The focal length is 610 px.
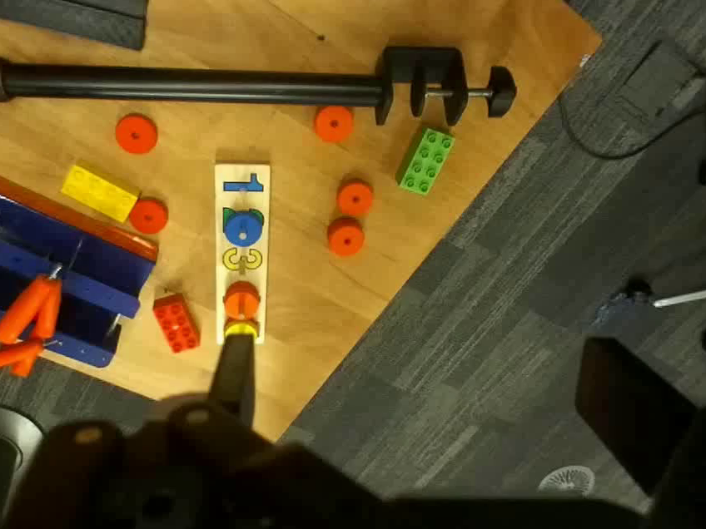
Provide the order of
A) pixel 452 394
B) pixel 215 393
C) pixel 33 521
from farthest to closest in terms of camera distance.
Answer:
pixel 452 394 → pixel 215 393 → pixel 33 521

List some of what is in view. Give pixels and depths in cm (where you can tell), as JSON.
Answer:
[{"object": "round orange block", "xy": [241, 299], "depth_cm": 63.1}, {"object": "board", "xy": [345, 237], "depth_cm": 63.3}, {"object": "table", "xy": [294, 305], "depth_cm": 68.8}, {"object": "black clamp pole", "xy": [185, 81], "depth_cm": 50.8}, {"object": "blue tool rack", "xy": [36, 273]}]

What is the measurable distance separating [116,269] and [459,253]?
4.223 ft

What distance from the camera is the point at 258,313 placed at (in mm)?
672

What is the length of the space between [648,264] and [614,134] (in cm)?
45.0

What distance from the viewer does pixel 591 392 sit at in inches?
6.28

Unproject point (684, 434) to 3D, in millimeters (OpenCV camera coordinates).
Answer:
(58, 30, 112)

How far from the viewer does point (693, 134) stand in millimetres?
1691

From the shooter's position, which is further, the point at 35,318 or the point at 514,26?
the point at 514,26

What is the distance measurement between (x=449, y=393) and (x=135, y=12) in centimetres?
171.7

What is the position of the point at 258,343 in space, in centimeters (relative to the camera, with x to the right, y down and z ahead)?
(-11.1, 9.2, 70.5)

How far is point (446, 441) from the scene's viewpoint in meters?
2.13

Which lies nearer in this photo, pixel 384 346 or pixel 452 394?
pixel 384 346

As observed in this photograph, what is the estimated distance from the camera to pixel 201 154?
22.94 inches

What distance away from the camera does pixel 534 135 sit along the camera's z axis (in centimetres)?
161.9

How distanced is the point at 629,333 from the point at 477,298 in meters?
0.53

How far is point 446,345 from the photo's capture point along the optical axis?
192.0cm

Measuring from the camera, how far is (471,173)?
646mm
